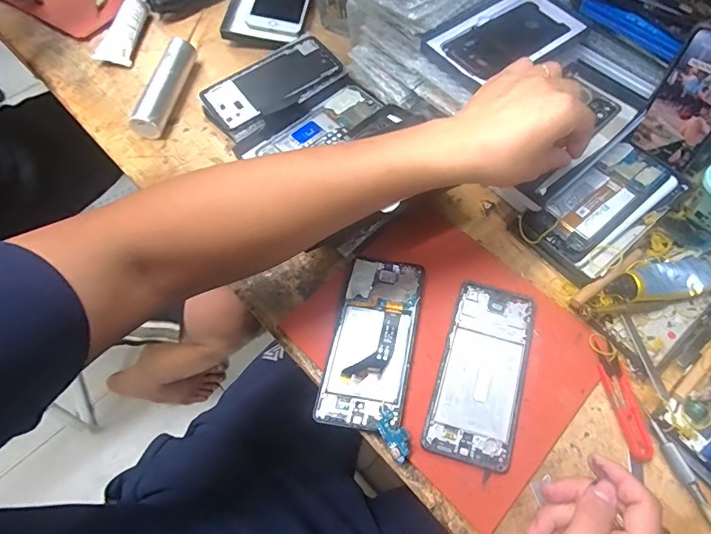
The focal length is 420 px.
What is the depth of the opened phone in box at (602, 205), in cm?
45.0
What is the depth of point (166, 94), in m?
0.512
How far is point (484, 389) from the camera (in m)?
0.385
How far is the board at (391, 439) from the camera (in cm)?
35.3
